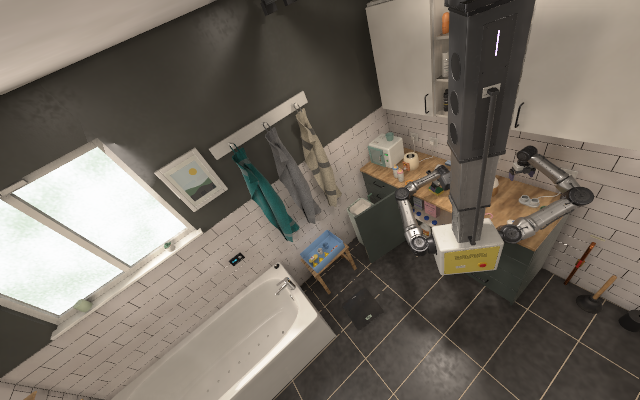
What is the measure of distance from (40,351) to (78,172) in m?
1.211

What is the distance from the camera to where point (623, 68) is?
36.73 inches

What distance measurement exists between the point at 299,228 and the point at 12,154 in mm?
1812

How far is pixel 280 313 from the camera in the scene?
240.7 centimetres

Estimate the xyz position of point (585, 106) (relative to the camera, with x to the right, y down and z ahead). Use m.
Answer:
(1.208, -0.425, 1.084)

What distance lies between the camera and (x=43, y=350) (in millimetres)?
1518

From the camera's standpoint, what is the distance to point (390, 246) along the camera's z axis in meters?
2.508

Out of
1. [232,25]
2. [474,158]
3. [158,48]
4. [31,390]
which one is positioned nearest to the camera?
[474,158]

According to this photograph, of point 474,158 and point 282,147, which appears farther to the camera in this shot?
point 282,147

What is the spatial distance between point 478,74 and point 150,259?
2.099m

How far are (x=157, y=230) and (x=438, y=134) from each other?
2.315 meters

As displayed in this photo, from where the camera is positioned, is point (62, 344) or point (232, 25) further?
point (62, 344)

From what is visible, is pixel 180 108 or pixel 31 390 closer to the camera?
pixel 180 108

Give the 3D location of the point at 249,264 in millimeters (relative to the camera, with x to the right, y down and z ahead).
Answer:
(-643, 588, 2173)

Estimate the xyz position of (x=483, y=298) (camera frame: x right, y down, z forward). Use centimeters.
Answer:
(139.1, 83.8, 202.7)

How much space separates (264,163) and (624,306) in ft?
9.170

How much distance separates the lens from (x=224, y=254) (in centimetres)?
198.2

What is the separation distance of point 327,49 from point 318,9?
24.1 cm

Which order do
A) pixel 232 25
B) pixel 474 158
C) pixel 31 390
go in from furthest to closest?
pixel 31 390 → pixel 232 25 → pixel 474 158

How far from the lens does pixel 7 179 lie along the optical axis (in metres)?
1.142

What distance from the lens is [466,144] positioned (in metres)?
0.846

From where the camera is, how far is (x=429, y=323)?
2.031 metres

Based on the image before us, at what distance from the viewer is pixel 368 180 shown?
2.489 meters
